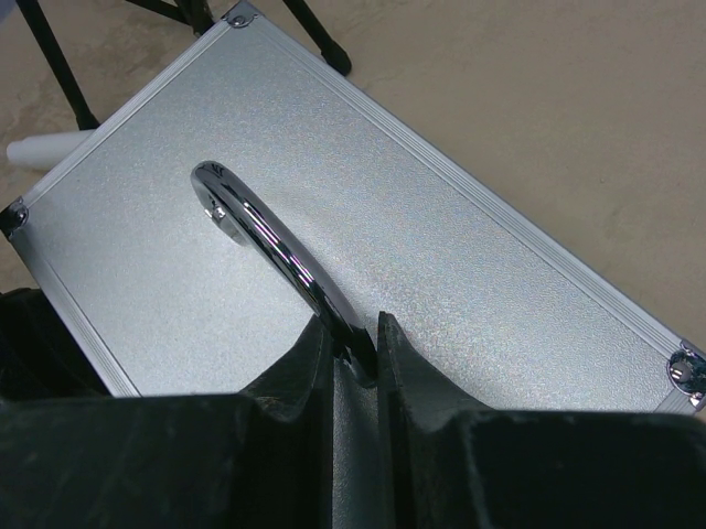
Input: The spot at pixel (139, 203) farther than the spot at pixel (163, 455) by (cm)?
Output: About 15.0 cm.
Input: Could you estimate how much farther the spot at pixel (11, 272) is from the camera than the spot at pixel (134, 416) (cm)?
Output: About 35.2 cm.
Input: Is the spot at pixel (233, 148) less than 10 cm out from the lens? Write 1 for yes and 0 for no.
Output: 0
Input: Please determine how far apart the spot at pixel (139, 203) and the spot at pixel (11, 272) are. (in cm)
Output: About 30.3 cm.
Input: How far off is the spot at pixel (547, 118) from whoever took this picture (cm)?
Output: About 33.2 cm.
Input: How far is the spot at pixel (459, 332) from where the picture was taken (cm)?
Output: About 14.9 cm.
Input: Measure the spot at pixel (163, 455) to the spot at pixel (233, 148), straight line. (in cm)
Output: About 16.8 cm.
